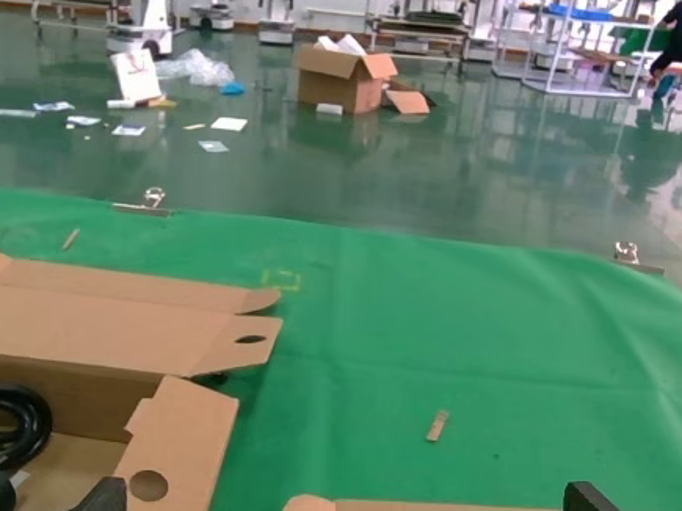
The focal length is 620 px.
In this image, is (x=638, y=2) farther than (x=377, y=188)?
Yes

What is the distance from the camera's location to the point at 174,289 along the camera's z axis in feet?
1.929

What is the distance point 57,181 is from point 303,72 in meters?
2.019

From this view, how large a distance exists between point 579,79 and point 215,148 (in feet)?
11.414

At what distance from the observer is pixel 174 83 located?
449.1cm

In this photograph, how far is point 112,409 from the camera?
1.294ft

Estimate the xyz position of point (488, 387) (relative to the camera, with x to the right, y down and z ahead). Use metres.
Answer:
(0.117, 0.106, 0.502)

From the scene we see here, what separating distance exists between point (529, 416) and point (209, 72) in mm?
4557

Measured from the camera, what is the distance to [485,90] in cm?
518.3

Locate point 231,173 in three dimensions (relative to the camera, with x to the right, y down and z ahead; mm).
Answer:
(-564, -422, 3116)

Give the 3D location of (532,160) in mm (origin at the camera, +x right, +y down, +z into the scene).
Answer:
(1157, -577, 3770)

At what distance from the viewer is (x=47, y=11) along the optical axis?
5.756 m

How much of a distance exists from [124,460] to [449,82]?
5.330 metres

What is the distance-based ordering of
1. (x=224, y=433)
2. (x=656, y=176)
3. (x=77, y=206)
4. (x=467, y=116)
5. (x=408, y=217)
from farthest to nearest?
(x=467, y=116) → (x=656, y=176) → (x=408, y=217) → (x=77, y=206) → (x=224, y=433)

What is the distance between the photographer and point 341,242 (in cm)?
72.0

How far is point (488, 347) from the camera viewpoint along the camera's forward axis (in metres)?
0.554

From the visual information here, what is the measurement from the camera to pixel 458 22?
546.4 centimetres

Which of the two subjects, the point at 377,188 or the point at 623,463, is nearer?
the point at 623,463

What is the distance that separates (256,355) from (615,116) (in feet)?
16.602

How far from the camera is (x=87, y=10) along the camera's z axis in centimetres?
578.0

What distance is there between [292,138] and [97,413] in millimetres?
3388

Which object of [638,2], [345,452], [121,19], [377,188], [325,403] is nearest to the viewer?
[345,452]

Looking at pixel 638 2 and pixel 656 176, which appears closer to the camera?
pixel 656 176
